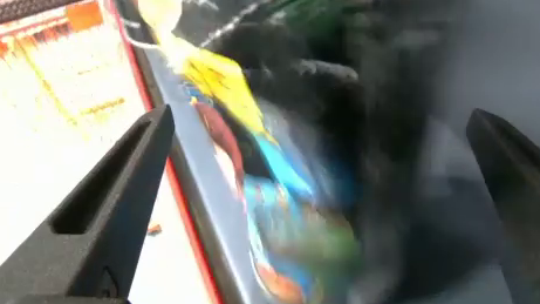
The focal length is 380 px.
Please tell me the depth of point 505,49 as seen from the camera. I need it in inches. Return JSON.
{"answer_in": 10.1}
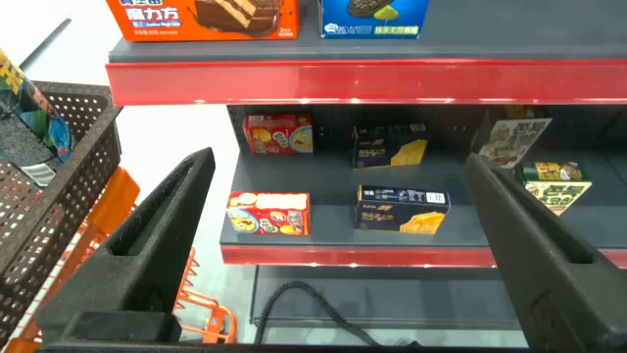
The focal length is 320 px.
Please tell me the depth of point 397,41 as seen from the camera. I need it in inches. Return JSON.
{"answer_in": 11.7}
